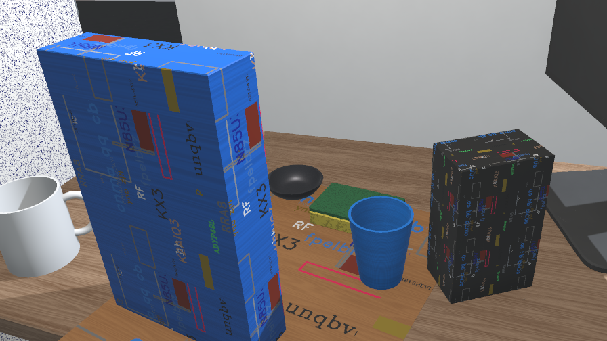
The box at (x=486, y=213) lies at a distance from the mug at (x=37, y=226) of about 0.522 metres.
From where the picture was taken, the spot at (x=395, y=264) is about 0.611 metres away.
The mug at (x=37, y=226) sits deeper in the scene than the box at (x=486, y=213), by 0.117 metres.
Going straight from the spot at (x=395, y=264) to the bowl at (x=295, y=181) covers 0.278 metres.
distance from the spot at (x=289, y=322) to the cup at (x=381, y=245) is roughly 0.130 metres
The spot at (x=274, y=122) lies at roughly 1.203 metres from the camera.
